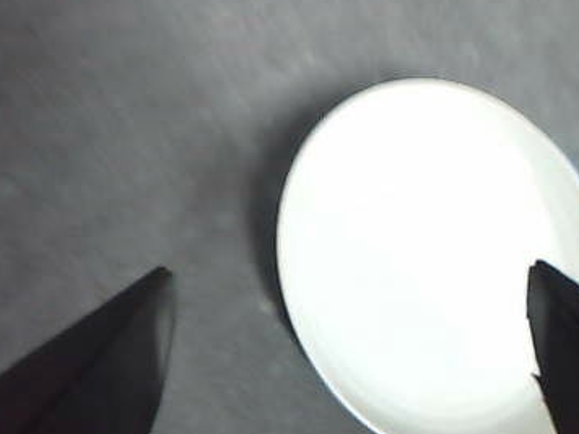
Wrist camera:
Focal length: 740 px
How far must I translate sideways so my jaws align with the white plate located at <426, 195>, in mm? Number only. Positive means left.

-41

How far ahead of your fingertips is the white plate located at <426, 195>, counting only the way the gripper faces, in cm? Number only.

27.9

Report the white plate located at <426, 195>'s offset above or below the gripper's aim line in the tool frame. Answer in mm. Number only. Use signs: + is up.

-127

